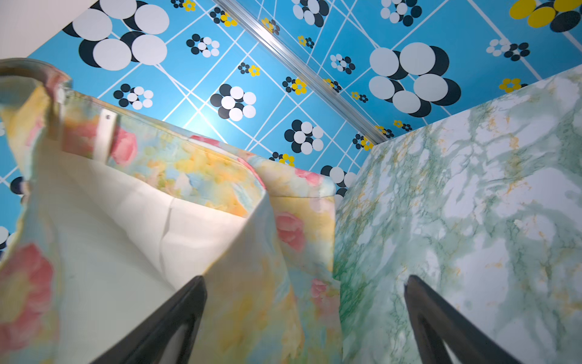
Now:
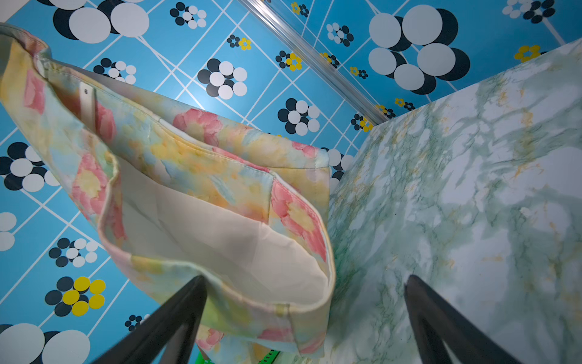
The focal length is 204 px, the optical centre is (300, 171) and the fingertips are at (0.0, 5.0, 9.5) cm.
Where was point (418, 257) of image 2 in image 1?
[427, 267]
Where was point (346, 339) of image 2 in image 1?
[362, 348]
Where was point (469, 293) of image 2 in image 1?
[475, 296]
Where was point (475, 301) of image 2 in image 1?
[481, 304]
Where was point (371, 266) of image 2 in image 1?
[382, 278]
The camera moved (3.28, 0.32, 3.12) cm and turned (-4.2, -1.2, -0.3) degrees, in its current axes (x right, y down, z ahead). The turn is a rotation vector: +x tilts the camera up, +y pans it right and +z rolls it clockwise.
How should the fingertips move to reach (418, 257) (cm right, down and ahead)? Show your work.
In image 1: (427, 267)
Lens distortion: small
Corrected for the turn = (427, 267) rotated by (4.2, 1.2, 0.3) degrees = (428, 251)
Disparity in x = 428 - 418 = 10 px
Pixels from centre = 428 - 300 = 128 px
Depth = (focal length * move right - pixels from centre * move ahead) / disparity = (204 * 3.28 - 128 * 3.12) / 10 = (669.12 - 399.36) / 10 = 269.76 / 10 = 27.0 cm
Right of the camera: about 15.5 cm
Down from the camera: about 10.8 cm
Offset = (right, down, depth) - fingertips = (15.5, 10.8, 27.0) - (0.0, 5.0, 9.5) = (15.5, 5.8, 17.5) cm
Between the fingers? no
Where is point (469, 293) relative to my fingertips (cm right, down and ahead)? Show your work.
In image 1: (475, 296)
Lens distortion: small, but non-square pixels can throw off triangulation
Depth: about 19.5 cm
Right of the camera: about 16.1 cm
Down from the camera: about 11.0 cm
Offset = (right, down, depth) - fingertips = (16.1, 11.0, 19.5) - (0.0, 5.0, 9.5) = (16.1, 6.0, 10.0) cm
Between the fingers? no
